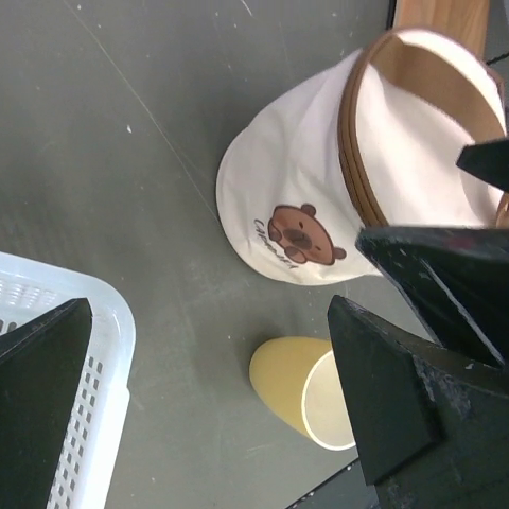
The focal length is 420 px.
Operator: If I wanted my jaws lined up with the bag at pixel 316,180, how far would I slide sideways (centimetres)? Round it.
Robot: Right by 7 centimeters
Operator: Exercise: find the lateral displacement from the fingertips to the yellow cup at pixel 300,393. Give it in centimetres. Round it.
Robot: Right by 7 centimeters
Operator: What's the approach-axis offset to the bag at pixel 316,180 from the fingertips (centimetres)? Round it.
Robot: 13 centimeters
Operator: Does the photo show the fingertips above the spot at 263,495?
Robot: Yes
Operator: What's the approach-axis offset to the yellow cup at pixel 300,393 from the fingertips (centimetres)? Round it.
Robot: 4 centimeters
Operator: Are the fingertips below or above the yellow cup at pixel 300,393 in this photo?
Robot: Above
